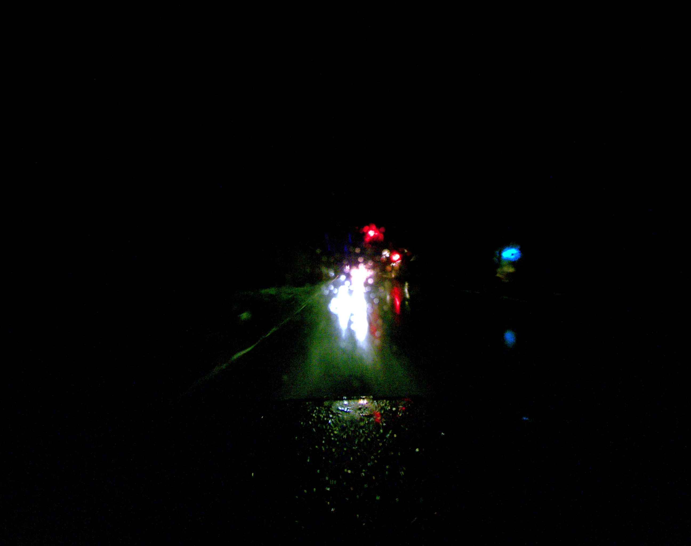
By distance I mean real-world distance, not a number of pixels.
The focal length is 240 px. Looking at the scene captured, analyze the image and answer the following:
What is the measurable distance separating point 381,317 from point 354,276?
16668 millimetres

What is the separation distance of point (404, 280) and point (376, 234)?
9.72 meters

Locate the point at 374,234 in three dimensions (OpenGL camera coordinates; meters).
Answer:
(3.99, 6.00, -35.07)

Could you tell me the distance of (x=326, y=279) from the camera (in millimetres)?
31308

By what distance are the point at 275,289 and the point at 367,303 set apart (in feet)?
38.8

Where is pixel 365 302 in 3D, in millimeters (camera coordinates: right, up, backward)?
(960, -1355, -12285)

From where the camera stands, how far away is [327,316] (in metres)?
8.93

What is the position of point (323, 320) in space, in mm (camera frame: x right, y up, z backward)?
(-805, -1527, -8300)

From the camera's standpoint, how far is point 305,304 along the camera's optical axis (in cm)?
1227

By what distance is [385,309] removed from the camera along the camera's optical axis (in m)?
10.2

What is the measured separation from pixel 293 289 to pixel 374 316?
553 inches

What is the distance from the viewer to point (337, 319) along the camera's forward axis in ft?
27.3

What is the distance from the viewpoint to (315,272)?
30574 mm

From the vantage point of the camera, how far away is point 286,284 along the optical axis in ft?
81.0

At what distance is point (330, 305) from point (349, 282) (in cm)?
1211

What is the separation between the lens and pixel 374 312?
9.52 meters

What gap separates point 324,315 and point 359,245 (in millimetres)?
42668

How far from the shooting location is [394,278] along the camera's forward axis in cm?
3255
